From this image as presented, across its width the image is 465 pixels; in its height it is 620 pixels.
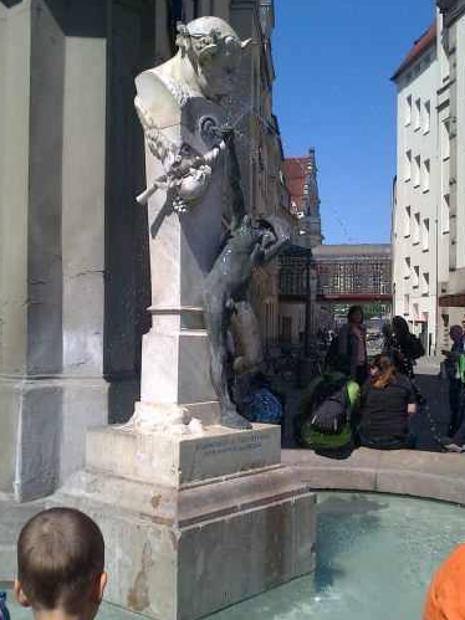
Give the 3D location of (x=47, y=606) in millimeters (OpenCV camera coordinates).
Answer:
(-412, 663, 1567)

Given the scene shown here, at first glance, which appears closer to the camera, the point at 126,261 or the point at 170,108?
the point at 170,108

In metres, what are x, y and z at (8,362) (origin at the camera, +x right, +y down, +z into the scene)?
(-1.57, 0.37, 4.96)

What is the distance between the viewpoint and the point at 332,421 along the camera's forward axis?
624 centimetres

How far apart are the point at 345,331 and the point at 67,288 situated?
520 centimetres

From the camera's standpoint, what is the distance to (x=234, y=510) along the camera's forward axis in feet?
12.5

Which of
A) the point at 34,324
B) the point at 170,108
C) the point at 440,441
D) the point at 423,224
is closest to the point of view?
the point at 170,108

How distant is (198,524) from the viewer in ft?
11.7

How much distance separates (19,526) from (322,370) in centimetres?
1485

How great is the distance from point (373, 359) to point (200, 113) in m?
3.66

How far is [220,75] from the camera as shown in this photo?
4.22 metres

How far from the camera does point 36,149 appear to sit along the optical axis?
198 inches

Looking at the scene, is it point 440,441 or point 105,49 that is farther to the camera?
point 440,441

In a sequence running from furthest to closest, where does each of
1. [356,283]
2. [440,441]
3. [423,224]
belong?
[356,283] > [423,224] > [440,441]

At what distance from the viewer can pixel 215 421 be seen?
422 cm

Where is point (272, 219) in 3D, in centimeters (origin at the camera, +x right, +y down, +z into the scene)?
(25, -57, 442)

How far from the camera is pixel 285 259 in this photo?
1151 inches

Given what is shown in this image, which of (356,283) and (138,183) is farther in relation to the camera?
(356,283)

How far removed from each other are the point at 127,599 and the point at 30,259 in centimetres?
243

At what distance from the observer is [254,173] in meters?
28.9

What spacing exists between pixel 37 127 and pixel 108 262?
1085mm

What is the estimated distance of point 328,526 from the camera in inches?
206

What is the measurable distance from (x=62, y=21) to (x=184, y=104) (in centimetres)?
179
